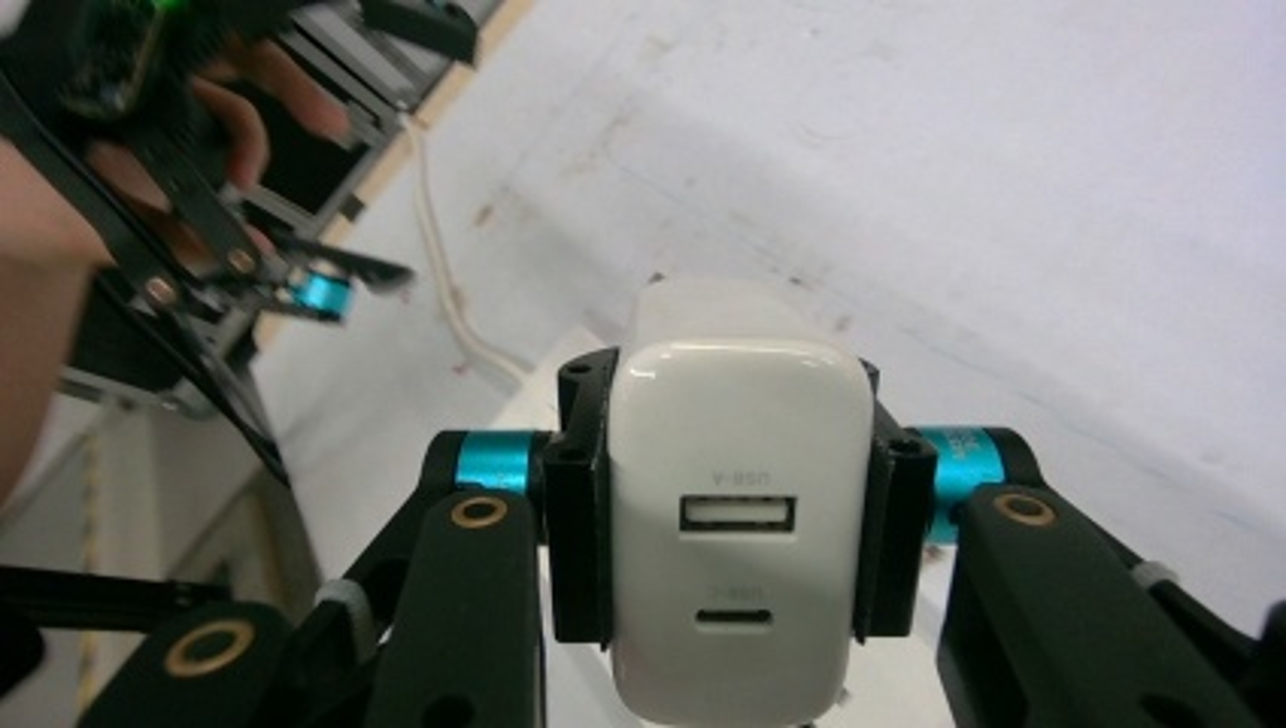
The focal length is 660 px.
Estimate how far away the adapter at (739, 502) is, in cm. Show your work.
True span ≈ 3.0 cm
Edge pixels: (611, 502), (862, 502)
Apparent span = 862 − 611 = 251 px
Depth = focal length × true span ÷ apparent span = 660 × 3.0 ÷ 251 = 7.9 cm
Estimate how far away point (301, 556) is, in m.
1.549
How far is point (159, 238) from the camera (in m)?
0.206
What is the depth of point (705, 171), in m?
0.346
